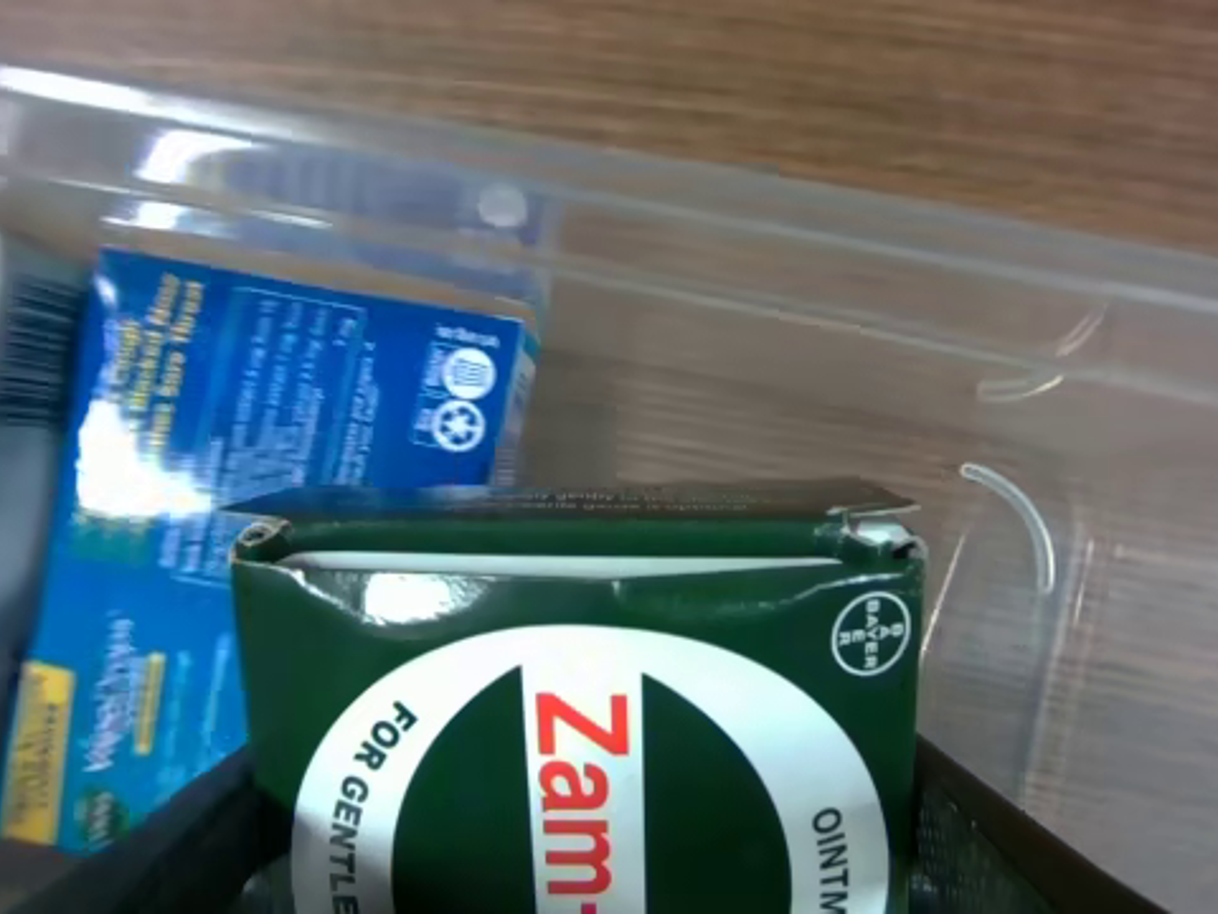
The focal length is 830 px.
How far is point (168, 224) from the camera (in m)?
0.187
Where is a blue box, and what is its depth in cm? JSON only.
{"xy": [265, 384], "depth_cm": 14.8}
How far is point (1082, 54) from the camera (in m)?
0.174
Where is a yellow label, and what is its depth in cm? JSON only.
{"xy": [39, 745], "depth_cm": 14.9}
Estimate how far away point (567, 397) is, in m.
0.180
